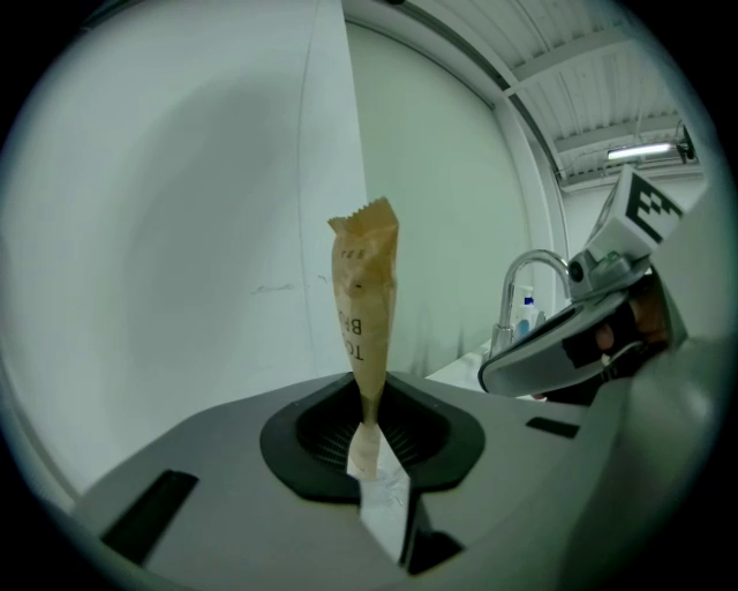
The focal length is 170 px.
<question>Find the distance between point column 225, row 211 and the camera. A rough figure will do.</question>
<answer>approximately 15 cm</answer>
<question>Estimate the distance from the camera to point column 375, row 157. A rough figure will do.</question>
<answer>approximately 38 cm</answer>
<question>Compute the depth of point column 339, row 330 in camera coordinates. A rough figure will do.</question>
<answer>approximately 22 cm</answer>
<question>Which is more close to camera, point column 224, row 271 or point column 385, row 134?</question>
<answer>point column 224, row 271</answer>
<question>Camera distance of point column 377, row 343? A rough figure will do.</question>
<answer>approximately 8 cm</answer>
<question>Find the depth of point column 484, row 217. A rough figure will do.</question>
<answer>approximately 63 cm</answer>
